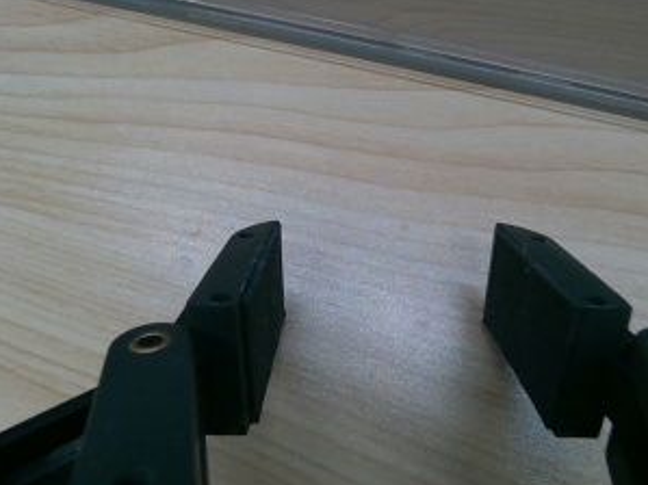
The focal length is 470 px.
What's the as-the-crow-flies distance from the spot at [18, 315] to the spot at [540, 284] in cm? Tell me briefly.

~11.6 centimetres

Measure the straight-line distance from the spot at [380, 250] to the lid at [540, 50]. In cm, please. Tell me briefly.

9.4 centimetres or so.

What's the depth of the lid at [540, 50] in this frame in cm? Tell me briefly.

15.3 centimetres or so.

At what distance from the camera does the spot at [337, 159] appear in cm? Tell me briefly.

Roughly 13.5 centimetres from the viewpoint.

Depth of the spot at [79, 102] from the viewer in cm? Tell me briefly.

Depth: 14.9 centimetres.

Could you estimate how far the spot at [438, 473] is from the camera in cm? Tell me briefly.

9.4 centimetres or so.

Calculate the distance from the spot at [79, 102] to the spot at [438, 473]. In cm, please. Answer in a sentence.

It's about 14.4 centimetres.

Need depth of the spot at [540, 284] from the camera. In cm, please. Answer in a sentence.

It's about 7.4 centimetres away.

